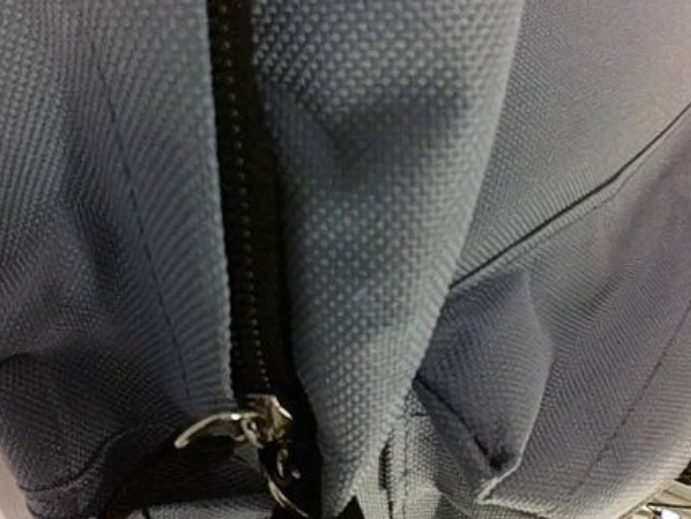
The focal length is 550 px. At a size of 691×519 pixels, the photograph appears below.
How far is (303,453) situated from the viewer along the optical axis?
83 mm

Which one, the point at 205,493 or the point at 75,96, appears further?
the point at 205,493

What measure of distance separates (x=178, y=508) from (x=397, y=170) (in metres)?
0.07

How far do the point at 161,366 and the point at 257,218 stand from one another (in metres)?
0.03

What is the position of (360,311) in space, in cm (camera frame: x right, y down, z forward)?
(0.2, 0.7, 7.2)

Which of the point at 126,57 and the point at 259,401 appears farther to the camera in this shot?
the point at 259,401

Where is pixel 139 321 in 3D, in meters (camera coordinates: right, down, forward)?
(-0.030, 0.009, 0.076)

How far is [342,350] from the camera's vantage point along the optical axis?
0.07 meters

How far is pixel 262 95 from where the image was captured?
6.3 centimetres

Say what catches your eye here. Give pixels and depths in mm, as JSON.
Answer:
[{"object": "bag", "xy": [467, 85], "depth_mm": 62}, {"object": "metal zipper pulls", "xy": [249, 433], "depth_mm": 80}, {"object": "black main zipper", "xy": [231, 134], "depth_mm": 64}]

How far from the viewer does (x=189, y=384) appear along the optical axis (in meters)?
0.08

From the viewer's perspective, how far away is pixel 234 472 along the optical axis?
86 mm

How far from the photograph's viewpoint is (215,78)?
0.06m

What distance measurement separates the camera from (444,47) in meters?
0.06

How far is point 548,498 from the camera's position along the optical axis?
101 mm

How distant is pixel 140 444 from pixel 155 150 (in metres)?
0.05

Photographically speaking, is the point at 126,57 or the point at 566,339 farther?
the point at 566,339

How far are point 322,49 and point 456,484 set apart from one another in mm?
87
